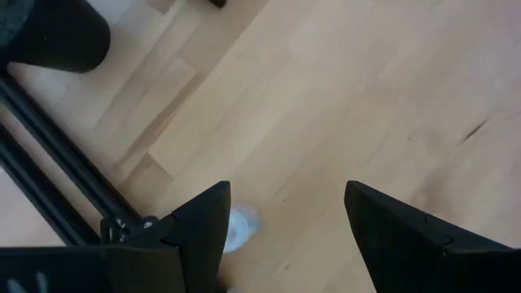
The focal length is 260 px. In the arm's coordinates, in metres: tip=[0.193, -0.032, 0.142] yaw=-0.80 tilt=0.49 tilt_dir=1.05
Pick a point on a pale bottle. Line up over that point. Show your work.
Pale bottle: at (242, 228)
Where the gripper would land: (296, 187)
Offset right in the picture: about -0.043 m
Offset up in the picture: about -0.032 m
Picture right, in the arm's axes = (cos(yaw), sin(yaw)) = (cos(-0.80), sin(-0.80)) = (0.697, -0.717)
Picture up, in the arm's axes = (-sin(yaw), cos(yaw)) = (0.717, 0.697)
Move = offset right * picture right + offset up * picture up = -0.043 * (0.697, -0.717) + (-0.032) * (0.717, 0.697) = (-0.053, 0.009) m
Target = tip + move = (0.193, -0.032) + (-0.053, 0.009) = (0.140, -0.023) m
Length of the move = sqrt((-0.053)^2 + 0.009^2) = 0.054 m
Lined up before moving (within 0.02 m)? 0.054 >= 0.02, so no
